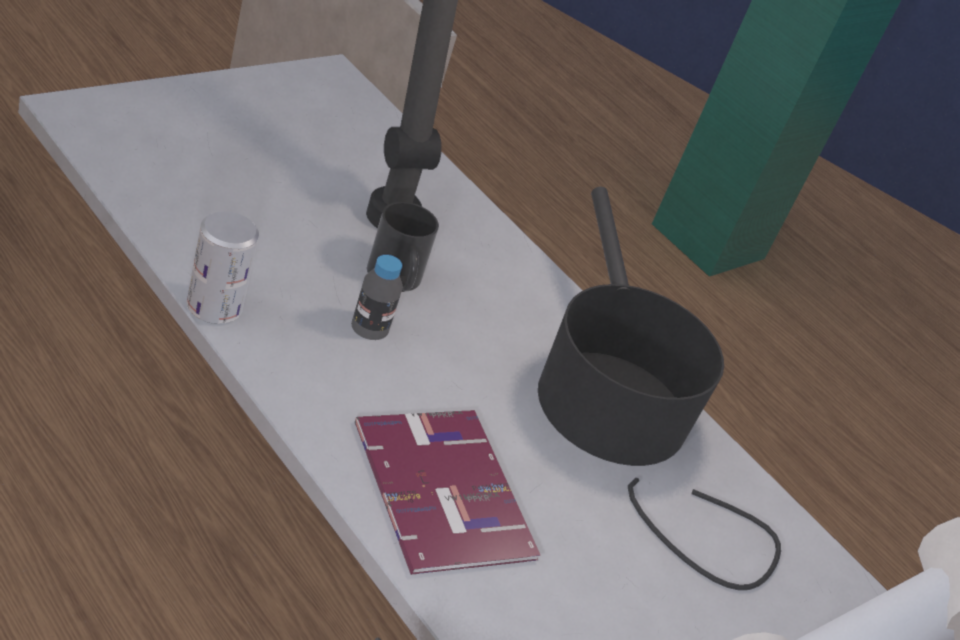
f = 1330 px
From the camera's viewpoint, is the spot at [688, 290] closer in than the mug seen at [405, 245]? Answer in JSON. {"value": false}
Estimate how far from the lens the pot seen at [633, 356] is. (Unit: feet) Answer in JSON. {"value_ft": 5.6}
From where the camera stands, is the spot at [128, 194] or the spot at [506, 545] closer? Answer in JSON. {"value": "spot at [506, 545]"}
